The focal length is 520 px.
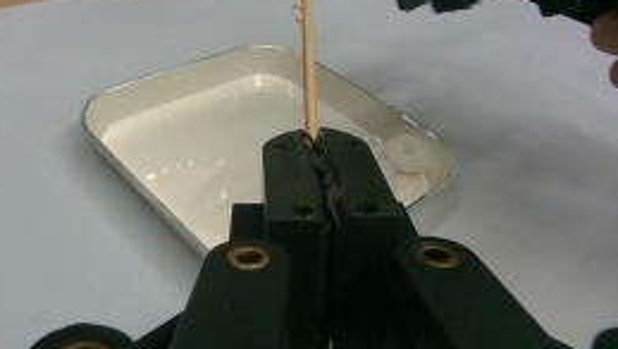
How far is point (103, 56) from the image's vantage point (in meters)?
0.322

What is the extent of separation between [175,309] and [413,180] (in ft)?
0.474

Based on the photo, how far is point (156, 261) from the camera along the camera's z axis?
0.211 m

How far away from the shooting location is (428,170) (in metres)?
0.283

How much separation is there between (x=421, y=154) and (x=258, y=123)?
92 mm

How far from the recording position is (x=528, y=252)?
0.858 ft

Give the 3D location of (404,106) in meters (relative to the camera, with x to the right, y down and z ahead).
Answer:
(0.061, -0.045, 0.343)

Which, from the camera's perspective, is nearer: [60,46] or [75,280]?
[75,280]

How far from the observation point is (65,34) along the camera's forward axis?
0.334 meters

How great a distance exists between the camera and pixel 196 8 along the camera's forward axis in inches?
15.67

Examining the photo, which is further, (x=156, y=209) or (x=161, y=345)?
(x=156, y=209)

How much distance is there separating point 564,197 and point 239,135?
18.4cm

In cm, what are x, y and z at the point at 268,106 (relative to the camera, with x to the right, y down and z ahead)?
(-2.5, -4.1, 31.0)

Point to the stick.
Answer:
(306, 3)

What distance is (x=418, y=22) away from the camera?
1.489 ft

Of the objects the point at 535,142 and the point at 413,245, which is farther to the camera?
the point at 535,142

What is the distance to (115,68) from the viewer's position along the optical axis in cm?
31.4

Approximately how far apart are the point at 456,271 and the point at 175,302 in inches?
5.94
